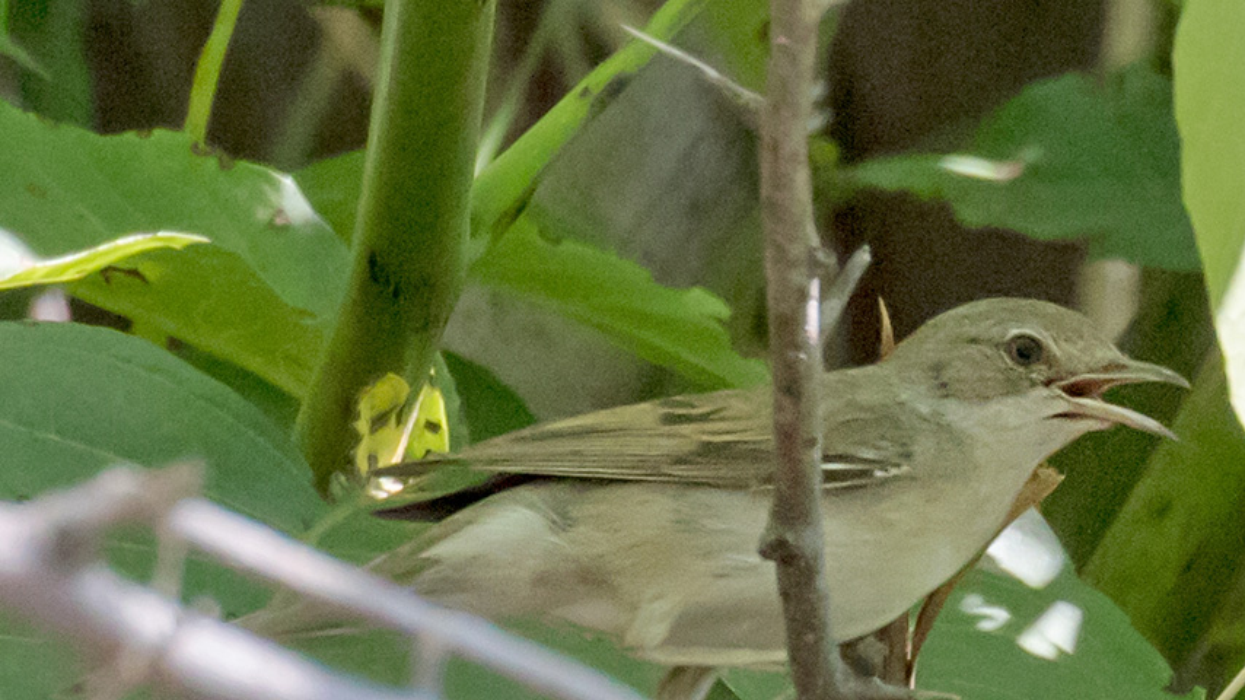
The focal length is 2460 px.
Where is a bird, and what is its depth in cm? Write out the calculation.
Pixel: (710, 490)
Opposite edges: (251, 620), (1185, 382)
Size in the image = √((1185 - 251)² + (620 - 382)²) = 964 px
Physical size ≈ 13.1 cm
Depth = focal length · physical size / size in the image = 2460 · 13.1 / 964 = 33.4 cm
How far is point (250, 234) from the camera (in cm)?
32.7
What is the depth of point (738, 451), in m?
0.334
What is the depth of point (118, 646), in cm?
15.7
